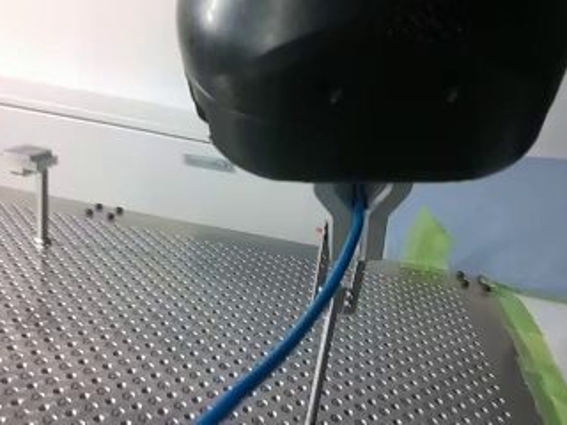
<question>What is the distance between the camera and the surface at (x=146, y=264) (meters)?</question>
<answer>About 0.640 m.</answer>
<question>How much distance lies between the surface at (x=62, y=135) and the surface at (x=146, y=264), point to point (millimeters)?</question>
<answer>About 756 mm.</answer>
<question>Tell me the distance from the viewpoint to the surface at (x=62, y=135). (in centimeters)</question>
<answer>About 127.2 cm.</answer>
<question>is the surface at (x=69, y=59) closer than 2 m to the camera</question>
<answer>Yes.</answer>
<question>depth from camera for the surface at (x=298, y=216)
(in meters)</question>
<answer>About 1.254 m.</answer>
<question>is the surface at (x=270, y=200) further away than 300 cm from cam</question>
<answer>No.</answer>
